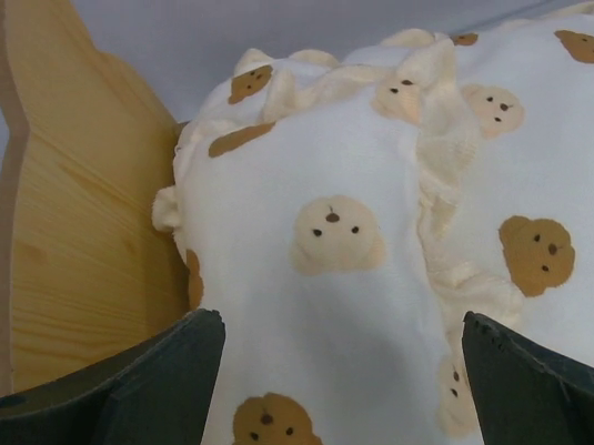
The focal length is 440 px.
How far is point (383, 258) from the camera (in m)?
0.174
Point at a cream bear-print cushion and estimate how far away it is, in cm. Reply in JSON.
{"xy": [342, 427], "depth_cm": 16.7}
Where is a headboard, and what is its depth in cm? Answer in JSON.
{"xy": [90, 282], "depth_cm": 19.1}
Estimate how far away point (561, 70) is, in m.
0.239
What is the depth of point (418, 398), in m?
0.171
